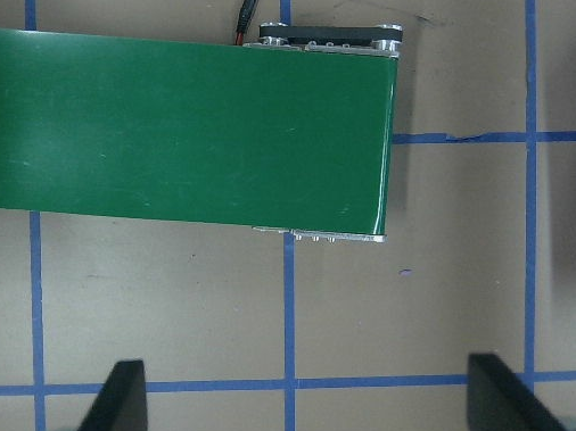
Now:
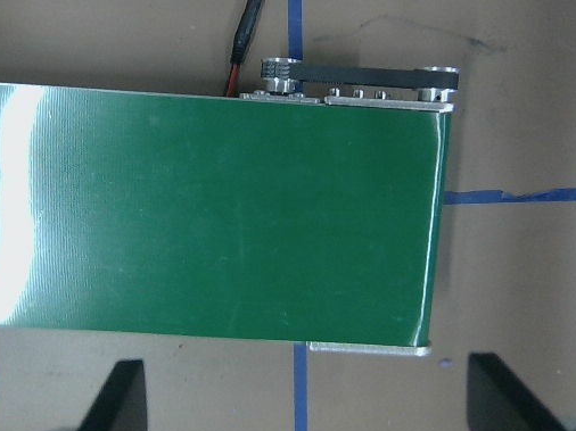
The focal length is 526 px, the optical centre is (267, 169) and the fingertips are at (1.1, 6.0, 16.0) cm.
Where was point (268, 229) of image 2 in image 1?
[260, 141]
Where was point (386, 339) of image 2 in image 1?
[352, 227]
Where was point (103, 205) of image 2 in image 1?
[133, 119]
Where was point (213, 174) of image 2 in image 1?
[219, 100]
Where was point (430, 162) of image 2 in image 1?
[382, 94]
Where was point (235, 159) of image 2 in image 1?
[236, 89]
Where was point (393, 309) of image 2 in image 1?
[357, 205]
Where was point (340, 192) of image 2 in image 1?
[315, 115]
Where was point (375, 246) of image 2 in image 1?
[341, 156]
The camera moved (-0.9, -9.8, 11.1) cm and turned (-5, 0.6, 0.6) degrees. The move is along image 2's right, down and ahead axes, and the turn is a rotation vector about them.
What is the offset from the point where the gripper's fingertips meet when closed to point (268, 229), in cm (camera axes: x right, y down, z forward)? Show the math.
In image 1: (260, 141)
Lens distortion: small
With the camera's turn undone = (260, 141) rotated by (5, -0.6, -0.6) degrees = (254, 95)
Parallax in y = 95 - 229 = -134 px
Pixels from centre = 95 - 169 = -74 px
Depth = (focal length * move down - pixels from centre * move ahead) / parallax = (526 * (-9.8) - (-74) * 11.1) / (-134) = (-5154.8 - (-821.4)) / (-134) = -4333.4 / (-134) = 32.3 cm
Right of the camera = (x - centre x) * depth / focal length = (268 - 267) * 32.3 / 526 = 0.1 cm
Down from the camera = (y - centre y) * depth / focal length = (229 - 169) * 32.3 / 526 = 3.7 cm
Offset = (right, down, depth) - fingertips = (0.1, 3.7, 32.3) - (1.1, 6.0, 16.0) = (-1.0, -2.3, 16.3) cm
Is that point where the fingertips would close? no
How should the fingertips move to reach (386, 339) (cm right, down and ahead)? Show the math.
In image 1: (352, 227)
Lens distortion: small
With the camera's turn undone = (352, 227) rotated by (5, -0.6, -0.6) degrees = (346, 180)
Parallax in y = 180 - 339 = -159 px
Pixels from centre = 180 - 169 = 11 px
Depth = (focal length * move down - pixels from centre * move ahead) / parallax = (526 * (-9.8) - 11 * 11.1) / (-159) = (-5154.8 - 122.1) / (-159) = -5276.9 / (-159) = 33.2 cm
Right of the camera = (x - centre x) * depth / focal length = (386 - 267) * 33.2 / 526 = 7.5 cm
Down from the camera = (y - centre y) * depth / focal length = (339 - 169) * 33.2 / 526 = 10.7 cm
Offset = (right, down, depth) - fingertips = (7.5, 10.7, 33.2) - (1.1, 6.0, 16.0) = (6.4, 4.7, 17.2) cm
Is that point where the fingertips would close? no
